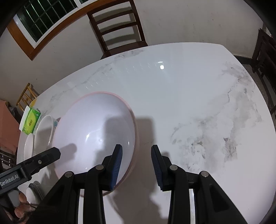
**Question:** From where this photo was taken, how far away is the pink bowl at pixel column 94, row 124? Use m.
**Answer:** About 0.186 m

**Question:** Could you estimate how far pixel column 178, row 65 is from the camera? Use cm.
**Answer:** About 24.5 cm

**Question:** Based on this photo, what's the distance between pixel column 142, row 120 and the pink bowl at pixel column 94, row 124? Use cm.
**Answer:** About 9.0 cm

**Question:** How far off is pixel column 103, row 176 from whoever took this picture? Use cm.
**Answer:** About 6.9 cm

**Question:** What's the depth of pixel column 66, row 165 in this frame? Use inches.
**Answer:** About 5.4 in

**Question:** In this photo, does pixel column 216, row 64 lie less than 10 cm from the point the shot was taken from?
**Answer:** No

